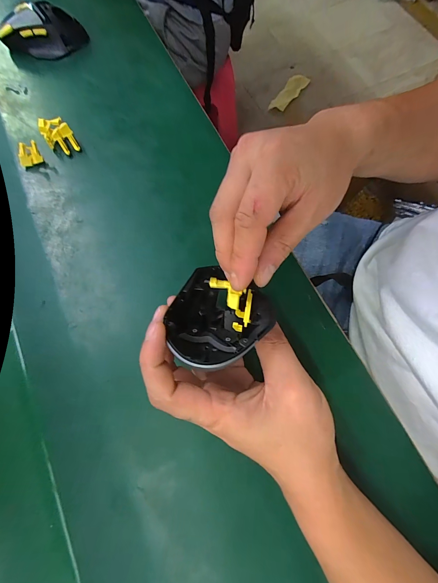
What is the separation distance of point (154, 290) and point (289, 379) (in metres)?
0.17

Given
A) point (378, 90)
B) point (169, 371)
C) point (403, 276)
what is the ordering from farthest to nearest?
point (378, 90), point (403, 276), point (169, 371)

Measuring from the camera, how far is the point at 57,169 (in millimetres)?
350

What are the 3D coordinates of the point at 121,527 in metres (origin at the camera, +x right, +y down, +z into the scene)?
(-0.082, 0.199, 0.229)

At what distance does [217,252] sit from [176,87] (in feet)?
1.03

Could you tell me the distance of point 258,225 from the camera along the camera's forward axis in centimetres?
18.4

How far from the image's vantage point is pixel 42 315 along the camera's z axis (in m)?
0.29

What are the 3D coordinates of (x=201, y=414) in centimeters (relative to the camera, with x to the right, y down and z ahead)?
(-1.1, 7.9, 17.9)

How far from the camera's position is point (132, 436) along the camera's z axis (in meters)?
0.26

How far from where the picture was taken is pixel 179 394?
0.18m

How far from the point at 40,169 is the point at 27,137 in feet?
0.17

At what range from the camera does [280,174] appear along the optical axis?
0.18m

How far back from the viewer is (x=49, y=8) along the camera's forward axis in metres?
0.38

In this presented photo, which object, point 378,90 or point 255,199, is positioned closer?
point 255,199

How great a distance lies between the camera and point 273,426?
18.2 cm

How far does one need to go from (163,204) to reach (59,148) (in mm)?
155

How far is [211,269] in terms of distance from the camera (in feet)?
0.86

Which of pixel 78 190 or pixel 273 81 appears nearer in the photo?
pixel 78 190

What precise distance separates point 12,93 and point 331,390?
0.55 metres

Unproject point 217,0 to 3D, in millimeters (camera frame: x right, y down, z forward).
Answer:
(-4, -614, 608)

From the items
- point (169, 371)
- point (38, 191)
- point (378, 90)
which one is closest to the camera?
point (169, 371)

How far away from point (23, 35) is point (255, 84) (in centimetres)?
128.0
